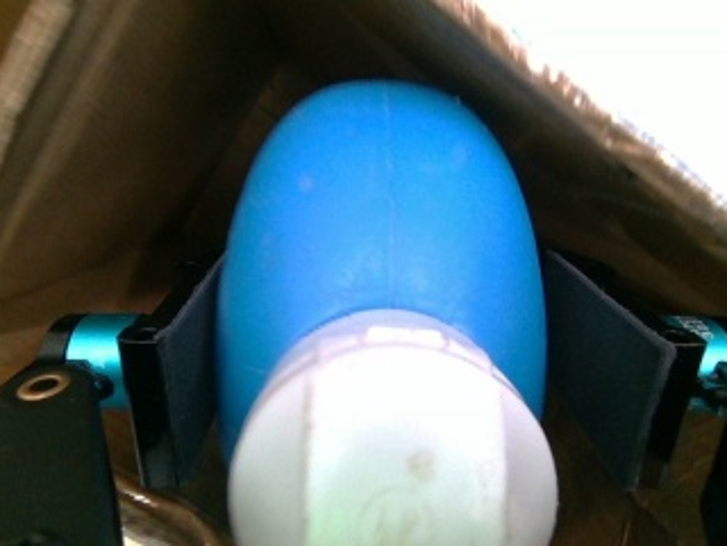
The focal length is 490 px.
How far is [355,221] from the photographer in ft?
0.251

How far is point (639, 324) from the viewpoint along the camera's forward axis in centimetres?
7.6

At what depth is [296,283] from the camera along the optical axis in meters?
0.075

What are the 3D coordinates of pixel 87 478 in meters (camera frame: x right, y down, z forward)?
(-0.029, 0.022, 0.051)

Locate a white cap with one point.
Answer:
(389,444)

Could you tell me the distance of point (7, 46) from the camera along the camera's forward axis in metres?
0.190

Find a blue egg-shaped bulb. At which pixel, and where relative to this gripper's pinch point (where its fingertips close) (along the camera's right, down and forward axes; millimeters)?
(385, 228), offset (-2, -13, -37)

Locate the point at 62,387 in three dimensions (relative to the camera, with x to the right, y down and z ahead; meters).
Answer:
(-0.040, 0.015, 0.063)

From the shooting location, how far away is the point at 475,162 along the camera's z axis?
3.39 inches

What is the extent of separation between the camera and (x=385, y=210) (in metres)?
0.077

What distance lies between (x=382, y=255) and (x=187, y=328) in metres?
0.033

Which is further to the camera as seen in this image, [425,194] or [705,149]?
[705,149]

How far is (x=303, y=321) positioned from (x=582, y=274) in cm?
5.2

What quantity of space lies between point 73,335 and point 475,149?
0.074 metres

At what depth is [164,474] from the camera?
75 mm

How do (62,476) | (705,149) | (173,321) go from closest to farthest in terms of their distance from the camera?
(62,476), (173,321), (705,149)

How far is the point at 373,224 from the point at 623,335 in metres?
0.043

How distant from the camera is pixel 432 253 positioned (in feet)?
0.250

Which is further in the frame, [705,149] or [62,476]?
[705,149]
